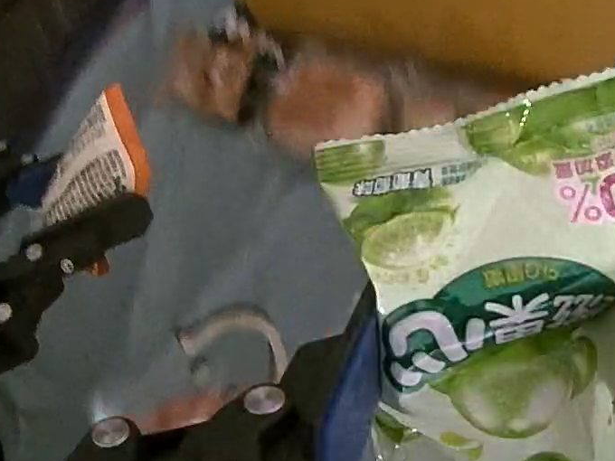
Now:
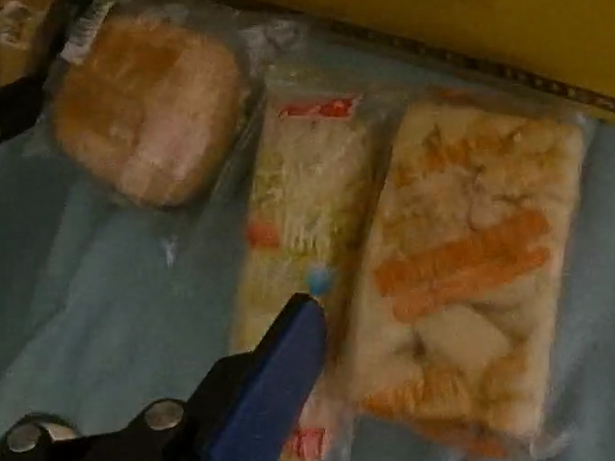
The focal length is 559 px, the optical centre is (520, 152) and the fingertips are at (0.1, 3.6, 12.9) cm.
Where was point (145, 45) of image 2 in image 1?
[329, 81]
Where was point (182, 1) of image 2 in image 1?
[347, 57]
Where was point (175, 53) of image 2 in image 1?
[348, 85]
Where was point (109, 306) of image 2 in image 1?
[293, 236]
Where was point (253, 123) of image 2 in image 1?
[396, 120]
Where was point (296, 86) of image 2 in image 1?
[420, 99]
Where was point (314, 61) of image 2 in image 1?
[428, 85]
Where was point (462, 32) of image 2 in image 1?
[513, 60]
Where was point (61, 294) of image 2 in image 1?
[259, 230]
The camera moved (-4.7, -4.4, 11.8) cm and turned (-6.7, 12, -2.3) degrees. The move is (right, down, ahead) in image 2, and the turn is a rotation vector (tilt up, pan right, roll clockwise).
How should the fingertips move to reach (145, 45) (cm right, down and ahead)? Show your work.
In image 1: (329, 81)
Lens distortion: too large to triangulate
Depth by eye ≈ 13.5 cm
Right of the camera ≈ -11.1 cm
Down from the camera ≈ -3.1 cm
From the fingertips = (right, down, depth) − fingertips = (-11.1, -3.1, 13.5) − (0.1, 3.6, 12.9) = (-11.2, -6.7, 0.6) cm
Would the fingertips close on that exact spot? no
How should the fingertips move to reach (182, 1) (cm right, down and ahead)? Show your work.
In image 1: (347, 57)
Lens distortion: too large to triangulate
Depth by eye ≈ 15.3 cm
Right of the camera ≈ -11.0 cm
Down from the camera ≈ -4.9 cm
From the fingertips = (right, down, depth) − fingertips = (-11.0, -4.9, 15.3) − (0.1, 3.6, 12.9) = (-11.1, -8.5, 2.4) cm
Would the fingertips close on that exact spot? no
